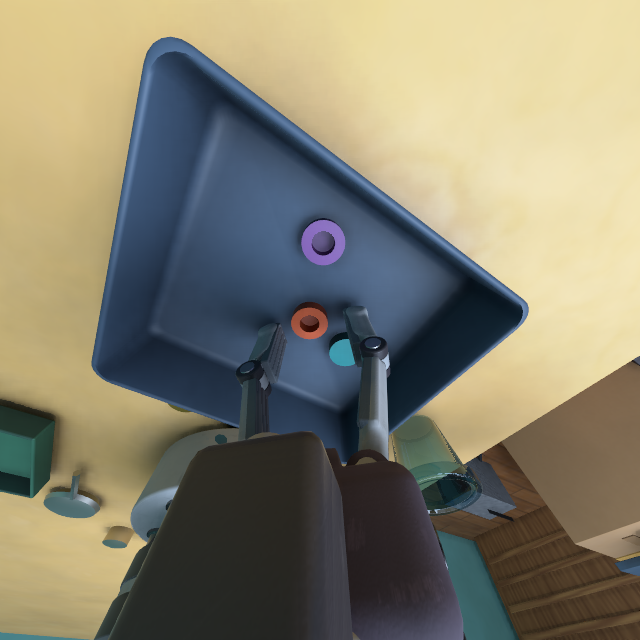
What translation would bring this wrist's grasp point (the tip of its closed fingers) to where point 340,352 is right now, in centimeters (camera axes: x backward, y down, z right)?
(-2.2, 1.0, 1.7)

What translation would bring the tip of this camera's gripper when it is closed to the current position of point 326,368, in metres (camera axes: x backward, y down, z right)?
(-0.041, 0.024, 0.008)

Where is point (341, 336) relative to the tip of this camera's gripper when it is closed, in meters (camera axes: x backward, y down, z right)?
(-0.021, -0.001, 0.017)

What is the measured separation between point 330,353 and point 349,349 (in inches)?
0.49

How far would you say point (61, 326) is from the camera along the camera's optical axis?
0.524 feet

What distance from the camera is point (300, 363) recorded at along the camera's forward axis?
0.167 meters

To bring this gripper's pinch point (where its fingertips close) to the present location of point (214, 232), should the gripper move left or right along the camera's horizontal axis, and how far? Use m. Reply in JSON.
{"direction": "left", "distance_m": 0.052}

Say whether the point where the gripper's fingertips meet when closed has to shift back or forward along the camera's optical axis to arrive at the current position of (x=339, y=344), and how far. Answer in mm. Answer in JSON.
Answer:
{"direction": "forward", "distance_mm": 19}

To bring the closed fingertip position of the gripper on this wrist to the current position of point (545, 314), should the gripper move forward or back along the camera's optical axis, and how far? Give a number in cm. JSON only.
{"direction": "forward", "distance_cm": 2.9}

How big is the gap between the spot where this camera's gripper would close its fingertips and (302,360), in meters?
0.042

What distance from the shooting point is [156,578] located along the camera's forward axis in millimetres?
26

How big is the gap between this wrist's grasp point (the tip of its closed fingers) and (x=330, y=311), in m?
0.026

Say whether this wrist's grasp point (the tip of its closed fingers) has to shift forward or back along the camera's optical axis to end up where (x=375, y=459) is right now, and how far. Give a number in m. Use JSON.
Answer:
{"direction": "back", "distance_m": 0.069}

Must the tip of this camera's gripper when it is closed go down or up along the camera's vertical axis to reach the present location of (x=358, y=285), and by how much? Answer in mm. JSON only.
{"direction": "up", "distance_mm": 31}

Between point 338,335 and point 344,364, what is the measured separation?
0.021m

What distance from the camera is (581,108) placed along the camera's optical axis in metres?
0.106

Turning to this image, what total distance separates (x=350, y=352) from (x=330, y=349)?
0.043ft

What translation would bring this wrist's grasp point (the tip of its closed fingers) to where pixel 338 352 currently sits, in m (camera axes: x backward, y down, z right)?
(-0.022, 0.010, 0.015)

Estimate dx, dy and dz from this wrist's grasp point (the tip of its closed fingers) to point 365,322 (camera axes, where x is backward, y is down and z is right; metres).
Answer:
(0.011, -0.010, 0.026)

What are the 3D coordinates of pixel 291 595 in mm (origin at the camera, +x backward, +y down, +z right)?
(-23, 27, -3)
